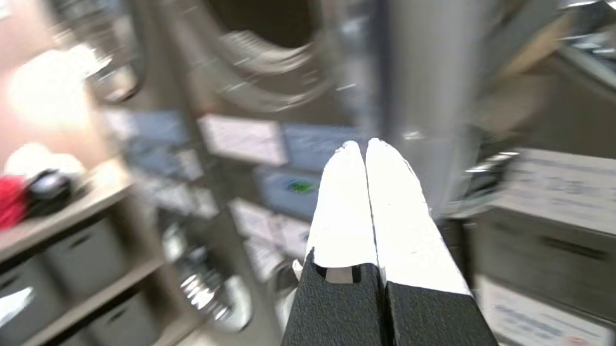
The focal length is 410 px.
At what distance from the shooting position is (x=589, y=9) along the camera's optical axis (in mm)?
358

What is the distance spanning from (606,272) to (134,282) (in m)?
1.860

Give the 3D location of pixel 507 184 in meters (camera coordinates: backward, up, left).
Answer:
(-0.511, -0.015, -0.255)

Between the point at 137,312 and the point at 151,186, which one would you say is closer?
the point at 151,186

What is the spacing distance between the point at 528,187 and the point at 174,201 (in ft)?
3.706

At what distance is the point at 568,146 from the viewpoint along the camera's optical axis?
433mm

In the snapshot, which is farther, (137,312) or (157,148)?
(137,312)

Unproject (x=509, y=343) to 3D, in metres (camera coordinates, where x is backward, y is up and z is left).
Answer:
(-0.646, -0.275, -0.325)

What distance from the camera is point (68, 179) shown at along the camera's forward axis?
5.605 ft

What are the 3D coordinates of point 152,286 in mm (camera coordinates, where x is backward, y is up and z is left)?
(-2184, -585, 801)

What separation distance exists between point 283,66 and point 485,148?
403mm

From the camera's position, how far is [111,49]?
3.762 ft

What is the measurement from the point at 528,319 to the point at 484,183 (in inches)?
9.10

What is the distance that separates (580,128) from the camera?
414mm

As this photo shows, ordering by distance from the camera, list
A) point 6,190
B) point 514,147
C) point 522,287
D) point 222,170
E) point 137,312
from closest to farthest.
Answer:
point 514,147
point 522,287
point 222,170
point 6,190
point 137,312

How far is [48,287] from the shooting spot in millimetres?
1675

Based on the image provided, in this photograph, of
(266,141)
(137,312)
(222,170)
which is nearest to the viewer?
(266,141)

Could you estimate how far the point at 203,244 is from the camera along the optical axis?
4.557 ft

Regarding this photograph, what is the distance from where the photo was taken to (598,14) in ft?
1.164

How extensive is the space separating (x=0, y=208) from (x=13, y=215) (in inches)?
1.82

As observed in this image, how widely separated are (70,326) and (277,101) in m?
1.544

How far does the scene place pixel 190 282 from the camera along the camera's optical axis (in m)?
1.656

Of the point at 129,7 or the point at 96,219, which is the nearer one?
the point at 129,7
